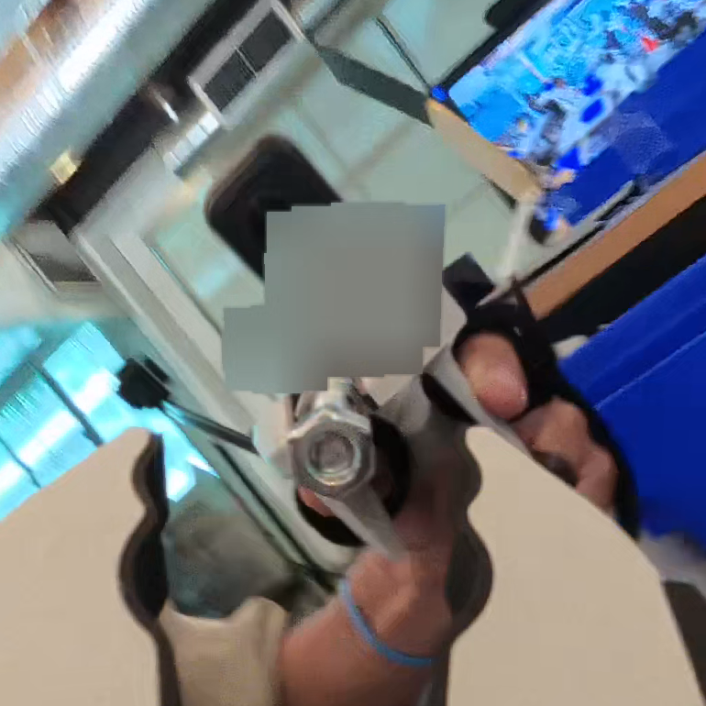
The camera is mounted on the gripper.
<question>distance camera the nut near (330,451)</question>
<answer>14.8 cm</answer>
<question>Tell me how far into the scene the surface at (394,629) sits, measured from the camera.</question>
<answer>36.7 cm</answer>
<question>Report the depth value at the surface at (629,644).</question>
<answer>7.9 cm</answer>
<question>The surface at (92,601) is it farther from camera than the surface at (226,578)?</question>
<answer>No</answer>
<question>Depth estimate for the surface at (203,143), please.</question>
<answer>480.2 cm</answer>
<question>Guess how far the surface at (553,307) is from the lens.</question>
<answer>81.9 cm</answer>
